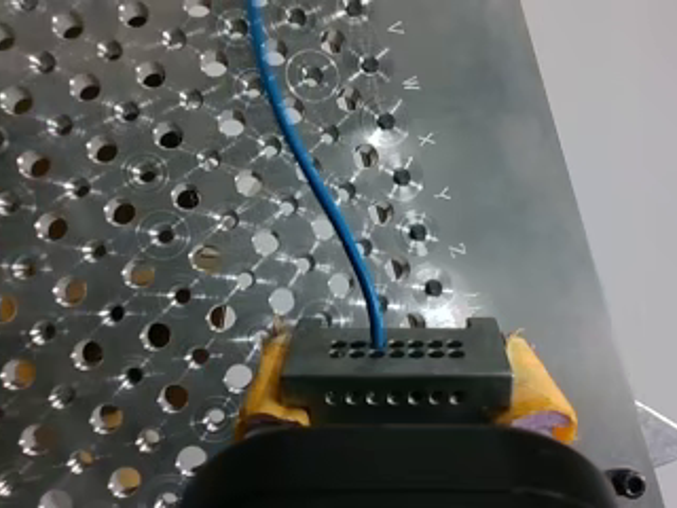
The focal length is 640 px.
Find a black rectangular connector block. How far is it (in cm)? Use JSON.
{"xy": [436, 379], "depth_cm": 10.8}
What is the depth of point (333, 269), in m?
0.211
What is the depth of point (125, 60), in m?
0.201
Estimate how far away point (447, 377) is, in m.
0.108
